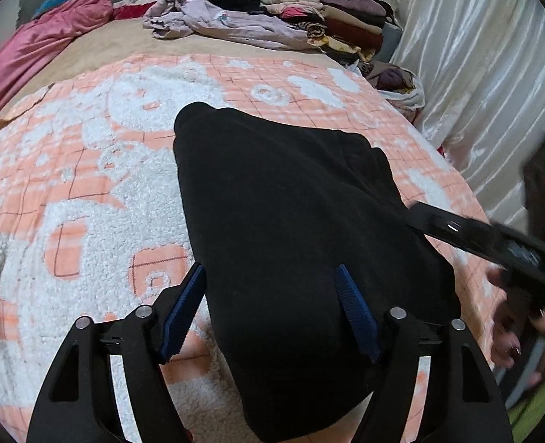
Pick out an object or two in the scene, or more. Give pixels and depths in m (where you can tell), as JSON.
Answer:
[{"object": "bag", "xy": [399, 83], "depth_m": 1.087}, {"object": "black garment", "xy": [289, 205]}, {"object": "white curtain", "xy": [492, 68]}, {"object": "pink duvet", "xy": [30, 50]}, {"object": "lilac garment", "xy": [226, 20], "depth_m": 0.560}]

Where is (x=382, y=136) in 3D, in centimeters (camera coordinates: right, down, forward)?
(20.2, -15.2, 35.8)

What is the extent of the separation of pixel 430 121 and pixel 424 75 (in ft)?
1.430

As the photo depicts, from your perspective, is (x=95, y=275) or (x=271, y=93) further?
(x=271, y=93)

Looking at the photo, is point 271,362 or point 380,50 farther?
point 380,50

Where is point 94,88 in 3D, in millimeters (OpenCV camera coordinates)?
(-321, -235, 259)

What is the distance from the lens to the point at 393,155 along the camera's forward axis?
1.088 feet

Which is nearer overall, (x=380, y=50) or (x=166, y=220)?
(x=166, y=220)

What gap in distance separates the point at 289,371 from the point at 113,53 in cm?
74.2

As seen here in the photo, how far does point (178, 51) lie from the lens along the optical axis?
1.335 feet

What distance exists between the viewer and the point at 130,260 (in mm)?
150

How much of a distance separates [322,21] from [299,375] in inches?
68.12

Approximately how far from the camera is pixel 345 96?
42.6 centimetres

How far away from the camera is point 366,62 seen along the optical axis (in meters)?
1.241

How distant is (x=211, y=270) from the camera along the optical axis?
12.8 centimetres

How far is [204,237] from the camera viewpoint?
0.465ft

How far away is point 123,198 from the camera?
174 millimetres

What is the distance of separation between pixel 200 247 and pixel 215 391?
0.099 metres
